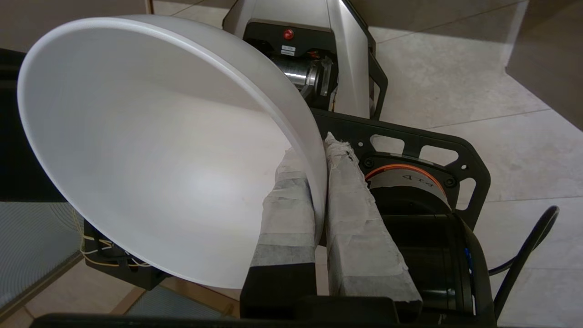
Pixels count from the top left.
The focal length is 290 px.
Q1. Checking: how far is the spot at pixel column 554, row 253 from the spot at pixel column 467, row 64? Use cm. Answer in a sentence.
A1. A straight line from the spot at pixel column 554, row 253 to the spot at pixel column 467, row 64 would be 83.2 cm long.

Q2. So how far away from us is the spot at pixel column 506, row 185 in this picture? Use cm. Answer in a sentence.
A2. The spot at pixel column 506, row 185 appears at a camera distance of 107.0 cm.

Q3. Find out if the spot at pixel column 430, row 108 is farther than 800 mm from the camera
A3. yes

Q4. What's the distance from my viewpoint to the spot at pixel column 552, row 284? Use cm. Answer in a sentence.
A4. Along the camera's viewing axis, the spot at pixel column 552, row 284 is 119.8 cm out.

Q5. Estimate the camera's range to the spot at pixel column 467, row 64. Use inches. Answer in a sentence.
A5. In camera coordinates, the spot at pixel column 467, row 64 has a depth of 36.7 in.

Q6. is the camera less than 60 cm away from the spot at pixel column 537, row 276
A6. no

